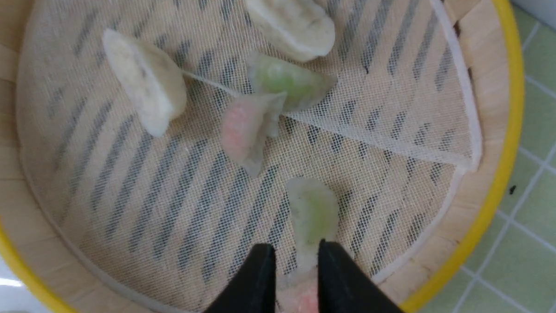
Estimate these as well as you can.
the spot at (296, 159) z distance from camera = 8.4 in
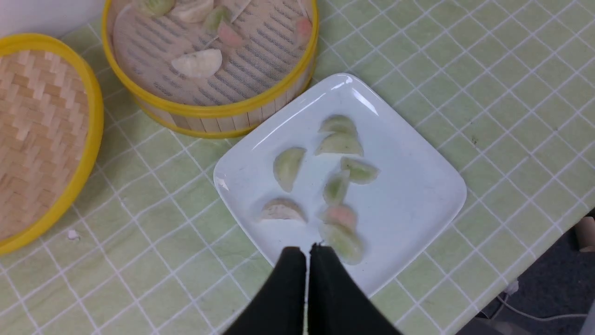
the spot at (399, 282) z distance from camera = 18.6 in
